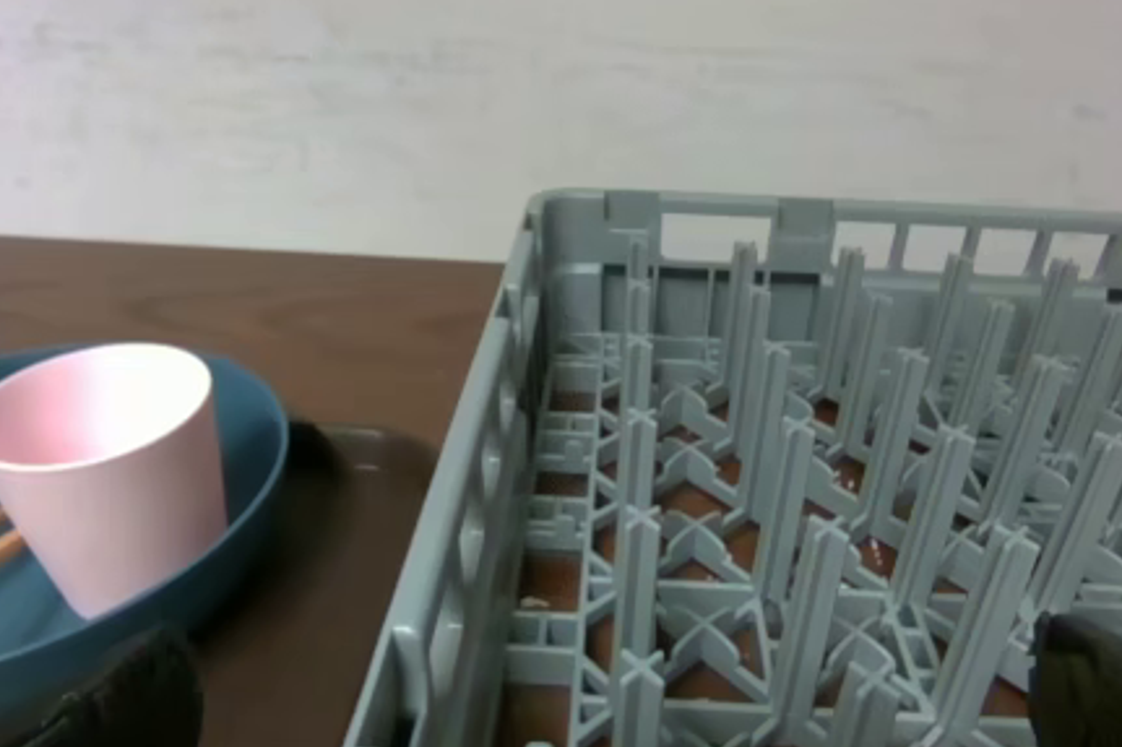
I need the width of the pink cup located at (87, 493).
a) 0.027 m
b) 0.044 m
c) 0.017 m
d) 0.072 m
d

